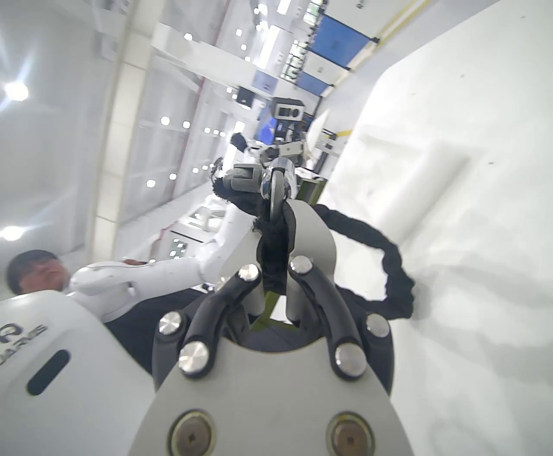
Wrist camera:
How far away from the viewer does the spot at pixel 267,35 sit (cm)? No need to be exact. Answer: 554 centimetres.
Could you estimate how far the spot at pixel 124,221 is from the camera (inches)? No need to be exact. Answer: 191 inches.
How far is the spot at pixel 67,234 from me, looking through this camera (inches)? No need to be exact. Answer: 153 inches.
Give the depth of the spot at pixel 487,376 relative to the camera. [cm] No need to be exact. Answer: 14 centimetres.
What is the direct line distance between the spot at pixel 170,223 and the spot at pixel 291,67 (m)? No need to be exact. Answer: 5.29 metres.
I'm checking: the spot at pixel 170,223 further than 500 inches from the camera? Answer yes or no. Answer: No.
